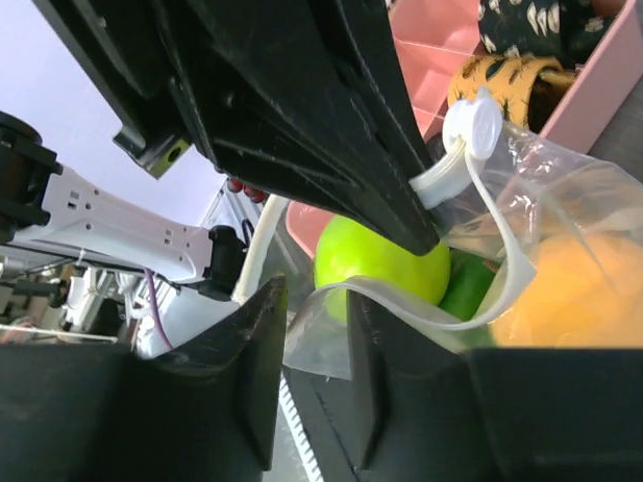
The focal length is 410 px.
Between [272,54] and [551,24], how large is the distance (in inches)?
11.08

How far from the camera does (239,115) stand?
11.7 centimetres

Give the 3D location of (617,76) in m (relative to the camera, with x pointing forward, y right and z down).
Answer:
(0.284, 0.209, -0.116)

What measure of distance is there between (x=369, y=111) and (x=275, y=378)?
0.254ft

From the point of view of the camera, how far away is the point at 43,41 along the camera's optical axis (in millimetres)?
569

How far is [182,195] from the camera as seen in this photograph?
0.81 metres

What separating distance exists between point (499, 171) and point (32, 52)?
27.21 inches

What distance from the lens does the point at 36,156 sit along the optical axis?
327 millimetres

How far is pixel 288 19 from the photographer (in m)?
0.08

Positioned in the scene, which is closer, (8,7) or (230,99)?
(230,99)

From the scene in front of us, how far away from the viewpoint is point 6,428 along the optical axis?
3.1 cm

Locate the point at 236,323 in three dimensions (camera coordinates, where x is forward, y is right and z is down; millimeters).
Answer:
(98, -21, 20)

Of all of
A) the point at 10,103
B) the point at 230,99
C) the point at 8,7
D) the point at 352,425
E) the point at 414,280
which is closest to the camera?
the point at 230,99

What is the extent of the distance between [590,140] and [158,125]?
1.064 feet

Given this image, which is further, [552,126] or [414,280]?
[552,126]

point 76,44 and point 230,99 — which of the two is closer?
point 76,44

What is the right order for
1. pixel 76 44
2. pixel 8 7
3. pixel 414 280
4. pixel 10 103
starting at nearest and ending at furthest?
1. pixel 76 44
2. pixel 414 280
3. pixel 8 7
4. pixel 10 103

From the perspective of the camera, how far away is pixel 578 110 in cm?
27.9

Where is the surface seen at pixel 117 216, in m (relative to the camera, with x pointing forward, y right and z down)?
(0.394, -0.198, -0.024)

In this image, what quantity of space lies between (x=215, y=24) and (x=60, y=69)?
68.2cm

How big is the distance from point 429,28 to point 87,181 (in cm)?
38.5

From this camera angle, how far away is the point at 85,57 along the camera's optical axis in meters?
0.09

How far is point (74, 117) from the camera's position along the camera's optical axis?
2.108 ft
